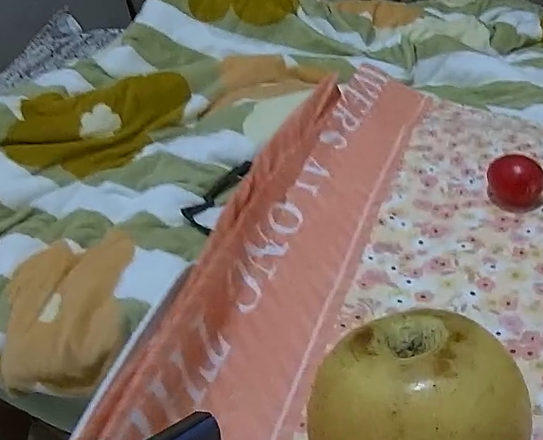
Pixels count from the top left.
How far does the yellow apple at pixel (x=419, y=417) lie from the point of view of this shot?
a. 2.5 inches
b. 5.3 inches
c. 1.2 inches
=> b
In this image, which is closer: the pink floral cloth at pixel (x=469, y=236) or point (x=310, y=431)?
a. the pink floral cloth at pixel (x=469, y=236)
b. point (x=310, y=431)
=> b
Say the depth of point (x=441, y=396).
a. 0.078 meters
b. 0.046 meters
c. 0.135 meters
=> c
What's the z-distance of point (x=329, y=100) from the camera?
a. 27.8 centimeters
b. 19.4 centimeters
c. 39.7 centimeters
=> c
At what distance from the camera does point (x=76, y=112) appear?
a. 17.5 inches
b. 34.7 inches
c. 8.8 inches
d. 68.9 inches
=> b
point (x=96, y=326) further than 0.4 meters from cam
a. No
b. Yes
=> b
